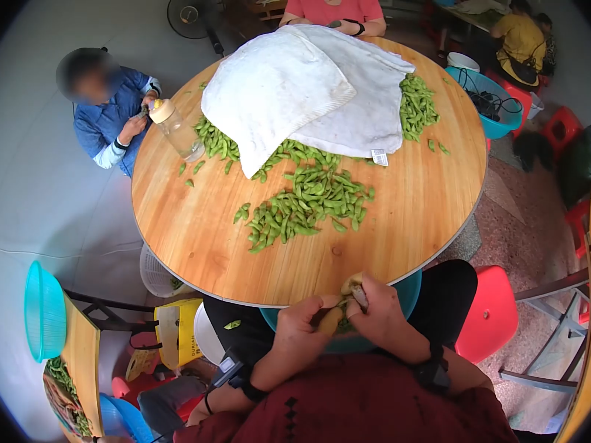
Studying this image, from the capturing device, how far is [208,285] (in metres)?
0.410

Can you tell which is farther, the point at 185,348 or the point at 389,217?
the point at 185,348

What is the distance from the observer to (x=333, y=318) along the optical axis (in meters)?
0.277

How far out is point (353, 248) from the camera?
0.388 metres

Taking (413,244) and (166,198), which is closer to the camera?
(413,244)

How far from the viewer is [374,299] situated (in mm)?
264

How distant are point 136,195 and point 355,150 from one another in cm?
62.9

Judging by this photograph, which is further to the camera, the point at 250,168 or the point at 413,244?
the point at 250,168

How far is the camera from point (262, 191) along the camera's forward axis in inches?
18.61

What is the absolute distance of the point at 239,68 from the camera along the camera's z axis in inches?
15.76

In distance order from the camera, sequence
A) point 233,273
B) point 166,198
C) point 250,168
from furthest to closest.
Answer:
point 166,198 → point 250,168 → point 233,273

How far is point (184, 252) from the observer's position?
0.454 metres

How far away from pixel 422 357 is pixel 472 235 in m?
1.136

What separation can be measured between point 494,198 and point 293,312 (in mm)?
1525

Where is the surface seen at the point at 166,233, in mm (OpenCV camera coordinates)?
(-308, 31, 483)

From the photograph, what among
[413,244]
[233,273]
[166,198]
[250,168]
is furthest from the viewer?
[166,198]

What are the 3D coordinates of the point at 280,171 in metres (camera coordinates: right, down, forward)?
(-0.033, -0.108, 0.484)

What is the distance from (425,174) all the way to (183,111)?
0.803 meters

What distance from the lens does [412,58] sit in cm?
60.9

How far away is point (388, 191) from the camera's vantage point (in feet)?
1.370

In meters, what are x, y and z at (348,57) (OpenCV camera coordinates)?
(0.111, -0.344, 0.378)

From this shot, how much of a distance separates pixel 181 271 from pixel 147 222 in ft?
0.634

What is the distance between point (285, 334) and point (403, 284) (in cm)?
37.9
